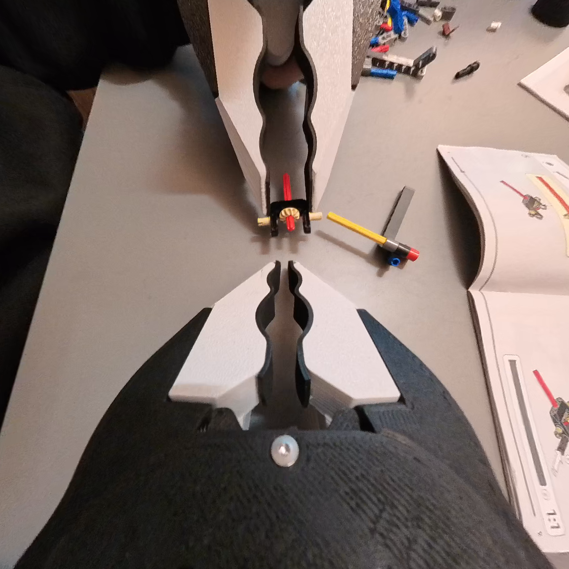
Say the depth of the point at (359, 57). Report lengths in centimetres. Roughly 11.9 cm.
Please tell me the depth of the point at (20, 321) as seen from the camera. Report lengths in centimetres. Roughly 14.7 cm.
How far back from the lens is the point at (369, 509)? Report lengths in centimetres. Roughly 4.2 cm.
Which is the more faraway one, the point at (36, 377) or the point at (529, 269)? The point at (529, 269).
Which of the point at (351, 269) or the point at (508, 8) is the shorter distance from the camera? The point at (351, 269).
Measure the point at (359, 57) to the point at (529, 269), straight line. Report lengths in centimetres. Roughly 16.4 cm.
